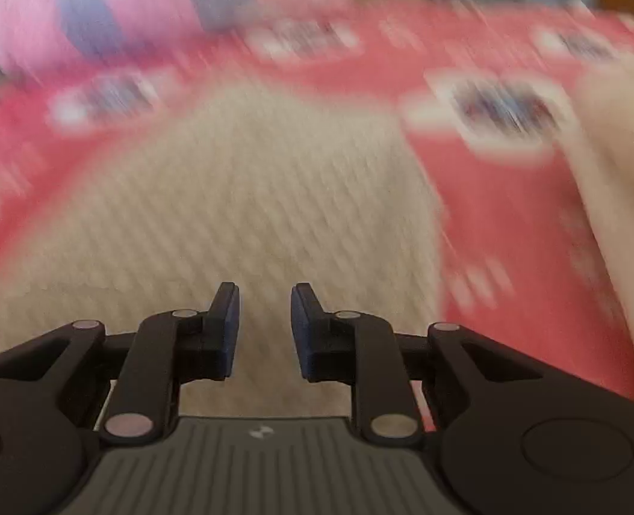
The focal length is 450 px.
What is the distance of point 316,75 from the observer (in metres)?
0.659

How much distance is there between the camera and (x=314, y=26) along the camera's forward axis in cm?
93.0

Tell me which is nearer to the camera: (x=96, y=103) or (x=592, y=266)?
(x=592, y=266)

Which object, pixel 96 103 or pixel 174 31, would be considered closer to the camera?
pixel 96 103

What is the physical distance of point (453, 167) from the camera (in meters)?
0.393

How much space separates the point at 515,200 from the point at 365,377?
31.2cm

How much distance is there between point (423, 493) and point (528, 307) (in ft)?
0.743

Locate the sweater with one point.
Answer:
[284,193]

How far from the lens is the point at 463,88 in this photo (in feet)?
1.819

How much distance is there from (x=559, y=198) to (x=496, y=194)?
0.056 m

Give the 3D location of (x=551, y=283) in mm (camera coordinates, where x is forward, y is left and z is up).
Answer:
(259, -149, -21)

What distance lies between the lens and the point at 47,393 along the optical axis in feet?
0.192

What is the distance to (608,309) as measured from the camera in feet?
0.769

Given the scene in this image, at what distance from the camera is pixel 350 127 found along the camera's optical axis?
0.304m

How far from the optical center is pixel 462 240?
30.6cm

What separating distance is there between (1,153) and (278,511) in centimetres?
71.3

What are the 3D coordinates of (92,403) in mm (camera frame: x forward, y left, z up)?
(72, 40, -28)

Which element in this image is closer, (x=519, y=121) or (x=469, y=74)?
(x=519, y=121)
